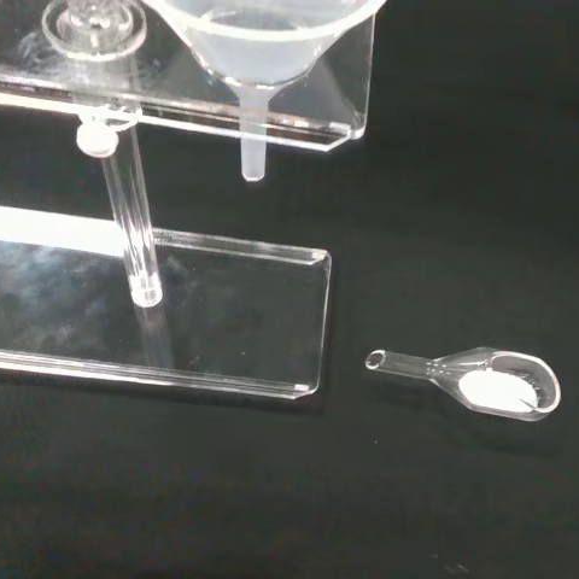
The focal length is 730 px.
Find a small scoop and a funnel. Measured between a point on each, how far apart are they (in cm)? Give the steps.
Small scoop: at (498, 382), depth ≈ 41.0 cm
Funnel: at (259, 45), depth ≈ 22.6 cm
Gap across the image ≈ 16.5 cm
Depth gap = 41.0 - 22.6 = 18.4 cm
Straight-line distance = √(gap across the image² + depth gap²) = √(16.5² + 18.4²) = 24.7 cm
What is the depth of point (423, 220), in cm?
47.8
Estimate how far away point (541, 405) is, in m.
0.404
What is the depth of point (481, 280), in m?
0.457
